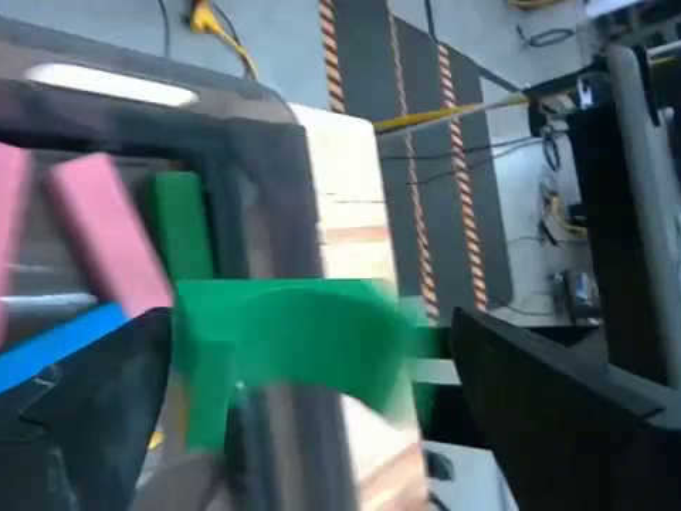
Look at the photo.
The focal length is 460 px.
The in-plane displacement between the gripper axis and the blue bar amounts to 4 inches left and 2 inches down.
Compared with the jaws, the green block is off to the left.
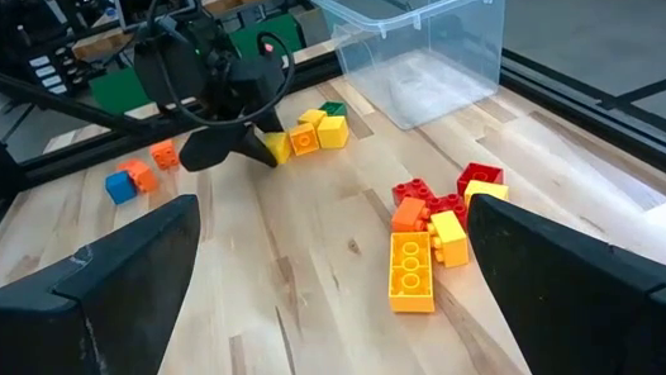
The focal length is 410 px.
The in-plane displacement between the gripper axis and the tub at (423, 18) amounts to 4 inches right and 1 inch up.
